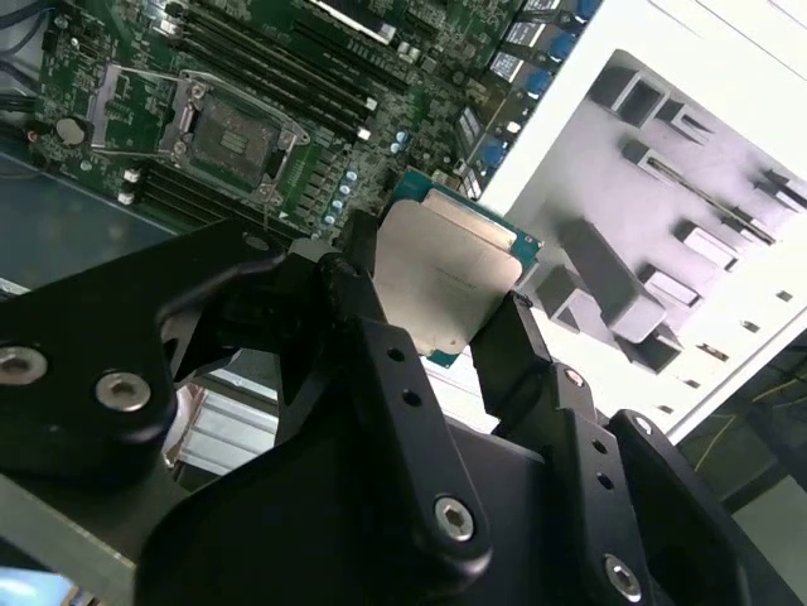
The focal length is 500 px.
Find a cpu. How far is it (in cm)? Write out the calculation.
Position in the image: (448, 277)
Edges: (377, 237), (497, 307)
Apparent size = sqrt((497 - 377)**2 + (307 - 237)**2) = 139 px
Actual size ~ 4.1 cm
Distance = focal length * actual size / apparent size = 500 * 4.1 / 139 = 14.7 cm
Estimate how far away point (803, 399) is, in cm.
150.2
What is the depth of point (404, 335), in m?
0.093
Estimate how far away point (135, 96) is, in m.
0.372
